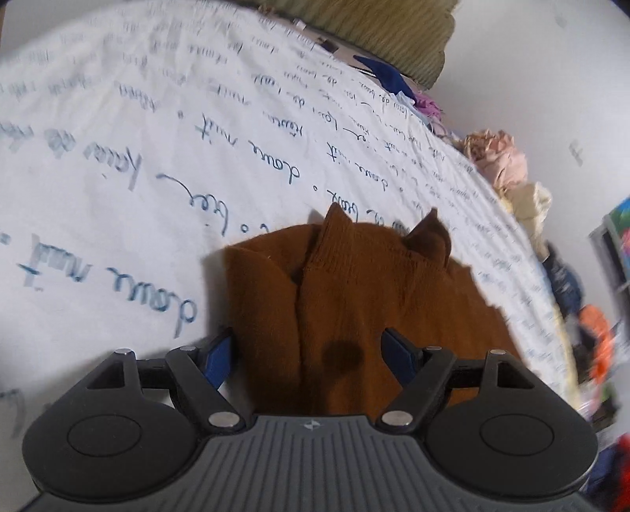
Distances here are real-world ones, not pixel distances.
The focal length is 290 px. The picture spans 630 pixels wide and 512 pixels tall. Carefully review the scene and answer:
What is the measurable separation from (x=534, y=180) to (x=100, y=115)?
2421 millimetres

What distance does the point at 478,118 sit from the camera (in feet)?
5.956

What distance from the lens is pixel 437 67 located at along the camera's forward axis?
5.527 feet

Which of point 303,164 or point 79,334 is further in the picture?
point 303,164

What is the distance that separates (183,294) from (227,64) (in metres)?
0.256

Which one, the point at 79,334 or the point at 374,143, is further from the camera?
the point at 374,143

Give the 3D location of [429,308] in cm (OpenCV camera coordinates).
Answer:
(10.5, 4.1, 24.7)

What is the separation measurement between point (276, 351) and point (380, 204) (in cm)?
21.6

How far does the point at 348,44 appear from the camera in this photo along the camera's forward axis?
1.075 meters

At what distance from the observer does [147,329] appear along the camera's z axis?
0.379 ft

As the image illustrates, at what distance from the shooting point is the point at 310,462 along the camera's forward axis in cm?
4.9

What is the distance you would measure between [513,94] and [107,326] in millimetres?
2525

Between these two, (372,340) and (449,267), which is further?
(449,267)

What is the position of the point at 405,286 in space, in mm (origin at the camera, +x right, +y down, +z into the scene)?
(79, 21, 241)

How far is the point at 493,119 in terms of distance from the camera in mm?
1743

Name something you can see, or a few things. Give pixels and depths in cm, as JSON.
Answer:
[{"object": "brown knit sweater", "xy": [354, 299], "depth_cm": 19.5}, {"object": "white bedsheet", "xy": [118, 166], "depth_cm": 13.5}, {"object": "dark blue garment", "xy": [386, 75], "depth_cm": 92.2}]

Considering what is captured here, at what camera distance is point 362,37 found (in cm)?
110.5

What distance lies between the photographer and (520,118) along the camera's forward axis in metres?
1.602
